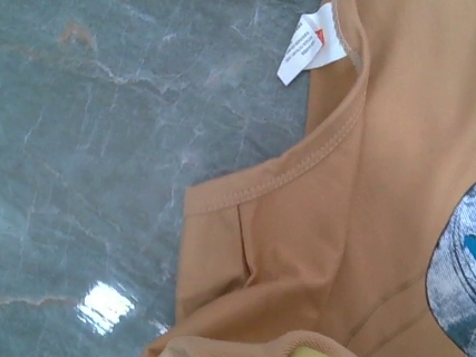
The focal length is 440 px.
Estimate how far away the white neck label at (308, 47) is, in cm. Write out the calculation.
Actual span ≈ 2.2 cm
Opposite edges: (297, 24), (318, 67)
Span in pixels = √((318 − 297)² + (67 − 24)²) = 48 px
Depth = focal length × actual span / span in pixels = 440 × 2.2 / 48 = 20.2 cm
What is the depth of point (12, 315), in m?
0.224
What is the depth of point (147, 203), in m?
0.216
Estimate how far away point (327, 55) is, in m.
0.199
